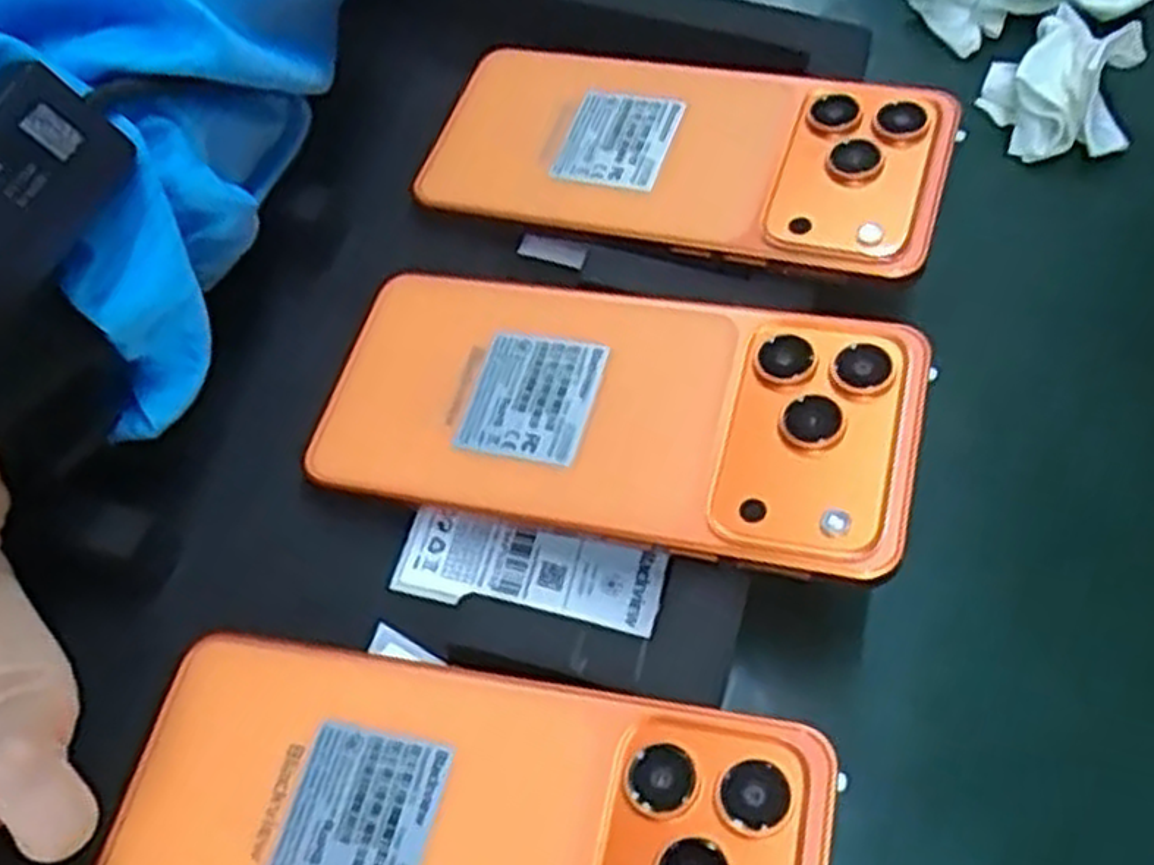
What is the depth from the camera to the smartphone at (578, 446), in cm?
28.7
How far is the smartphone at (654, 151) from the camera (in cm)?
33.1
